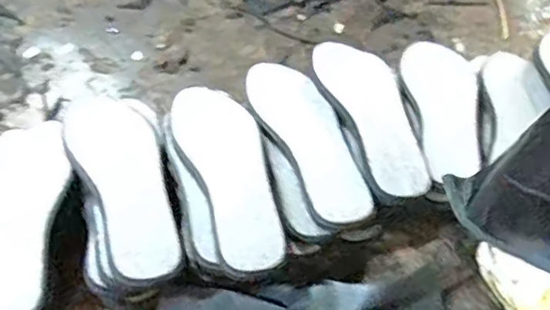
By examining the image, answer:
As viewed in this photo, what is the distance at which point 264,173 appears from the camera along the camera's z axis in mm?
637

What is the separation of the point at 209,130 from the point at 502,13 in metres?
0.609

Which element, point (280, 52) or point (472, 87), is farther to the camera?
point (280, 52)

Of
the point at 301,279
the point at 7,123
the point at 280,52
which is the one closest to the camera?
the point at 301,279

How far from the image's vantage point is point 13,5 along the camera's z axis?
0.989 meters

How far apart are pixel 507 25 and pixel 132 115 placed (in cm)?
65.5

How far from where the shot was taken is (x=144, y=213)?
59.2 centimetres

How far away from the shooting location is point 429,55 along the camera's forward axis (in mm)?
775

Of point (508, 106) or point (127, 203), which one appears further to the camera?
point (508, 106)

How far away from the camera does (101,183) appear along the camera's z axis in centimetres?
60.8

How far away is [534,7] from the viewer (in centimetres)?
100.5

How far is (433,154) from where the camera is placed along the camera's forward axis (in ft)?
2.192

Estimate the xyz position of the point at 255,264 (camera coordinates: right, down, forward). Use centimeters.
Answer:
(-2.0, 10.9, 57.0)

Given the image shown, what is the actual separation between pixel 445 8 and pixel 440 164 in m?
0.450

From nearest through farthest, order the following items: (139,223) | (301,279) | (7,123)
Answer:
1. (139,223)
2. (301,279)
3. (7,123)

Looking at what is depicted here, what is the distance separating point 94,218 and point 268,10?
53.3 cm

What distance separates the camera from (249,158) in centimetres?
64.5

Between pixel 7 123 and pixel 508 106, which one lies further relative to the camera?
pixel 7 123

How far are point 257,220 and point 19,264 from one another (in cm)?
24.3

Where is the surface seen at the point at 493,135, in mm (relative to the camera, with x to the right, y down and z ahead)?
(264, -24, 694)

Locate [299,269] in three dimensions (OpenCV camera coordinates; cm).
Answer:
(2.8, 13.3, 66.8)

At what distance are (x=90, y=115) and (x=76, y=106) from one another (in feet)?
0.099

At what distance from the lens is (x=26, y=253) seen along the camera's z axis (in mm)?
585
